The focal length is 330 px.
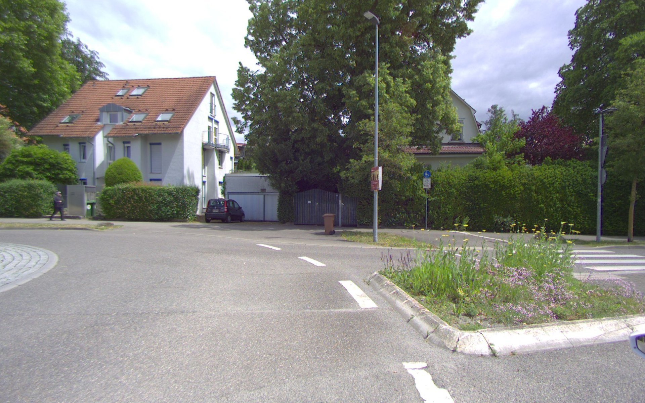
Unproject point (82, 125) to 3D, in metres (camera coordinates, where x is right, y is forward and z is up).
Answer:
(-19.10, 26.00, 5.96)

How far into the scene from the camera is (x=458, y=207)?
18.4 meters

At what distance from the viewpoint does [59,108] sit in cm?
2794

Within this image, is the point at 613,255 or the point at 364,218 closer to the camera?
the point at 613,255

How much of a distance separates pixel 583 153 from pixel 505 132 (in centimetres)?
517

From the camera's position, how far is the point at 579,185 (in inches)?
688

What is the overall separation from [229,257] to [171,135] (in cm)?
2099

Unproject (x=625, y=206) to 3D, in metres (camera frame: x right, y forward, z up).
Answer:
(12.90, 14.21, -0.10)

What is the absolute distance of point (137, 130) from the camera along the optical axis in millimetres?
24723

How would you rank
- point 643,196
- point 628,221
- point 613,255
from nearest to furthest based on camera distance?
point 613,255 → point 628,221 → point 643,196

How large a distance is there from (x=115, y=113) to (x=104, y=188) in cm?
890

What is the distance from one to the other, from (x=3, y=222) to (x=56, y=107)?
15.9 meters

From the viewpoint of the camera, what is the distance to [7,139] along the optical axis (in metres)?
23.5

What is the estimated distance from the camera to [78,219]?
18696 mm

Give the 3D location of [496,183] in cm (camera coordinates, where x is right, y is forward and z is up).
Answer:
(932, 1804, 107)

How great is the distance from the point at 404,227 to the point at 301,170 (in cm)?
633

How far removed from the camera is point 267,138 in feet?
63.1

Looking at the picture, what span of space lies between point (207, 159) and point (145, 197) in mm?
9791

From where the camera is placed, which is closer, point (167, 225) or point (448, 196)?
point (167, 225)

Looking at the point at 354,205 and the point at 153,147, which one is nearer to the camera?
the point at 354,205

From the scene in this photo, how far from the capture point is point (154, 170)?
26007mm

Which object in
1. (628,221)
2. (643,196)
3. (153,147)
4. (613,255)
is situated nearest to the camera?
(613,255)

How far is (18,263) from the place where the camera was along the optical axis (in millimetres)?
7080
